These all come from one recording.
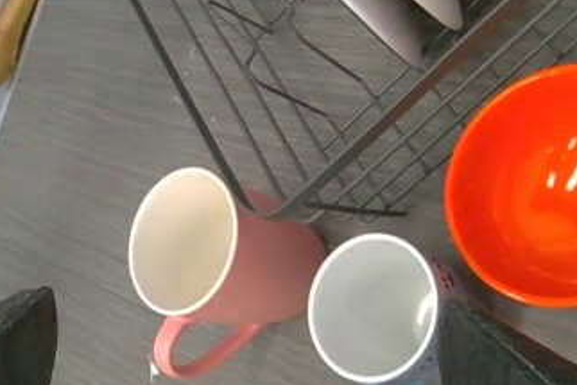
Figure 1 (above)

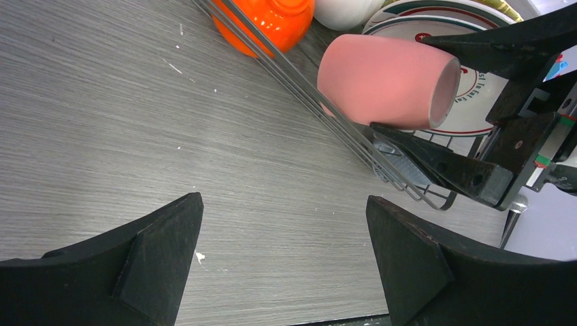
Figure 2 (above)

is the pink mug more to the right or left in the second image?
Right
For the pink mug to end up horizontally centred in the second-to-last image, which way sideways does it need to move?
Right
